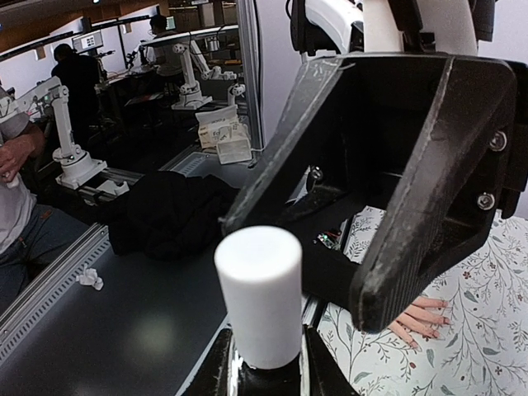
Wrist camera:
**Question:** need width of the white cap
**Answer:** approx. 1.3cm

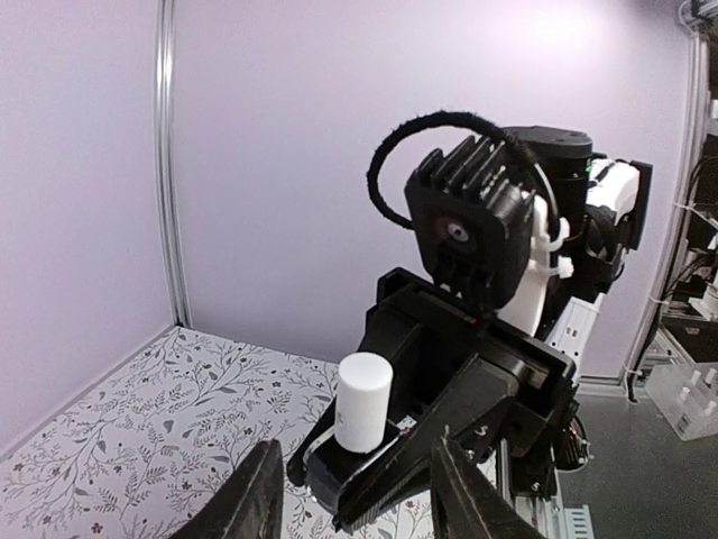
**Question:** need width of the white cylindrical cap at (365, 371)
**Answer:** approx. 1.5cm

